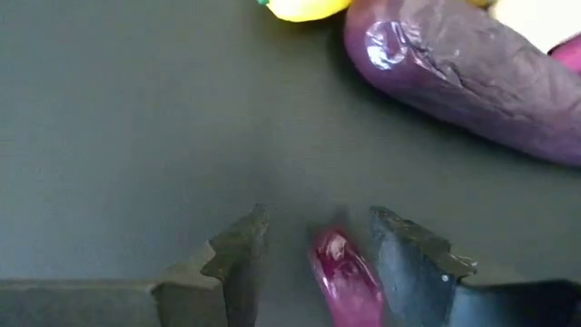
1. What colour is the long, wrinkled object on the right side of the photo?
Dark purple
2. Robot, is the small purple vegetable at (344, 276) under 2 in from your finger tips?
Yes.
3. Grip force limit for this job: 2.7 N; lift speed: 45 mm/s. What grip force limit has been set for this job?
The grip force limit is set to 2.7 N.
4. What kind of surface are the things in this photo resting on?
They are resting on a plain, dark grey surface.
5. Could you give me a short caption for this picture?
A robot gripper reaches toward a small, shiny, reddish-purple object with other colourful items nearby.
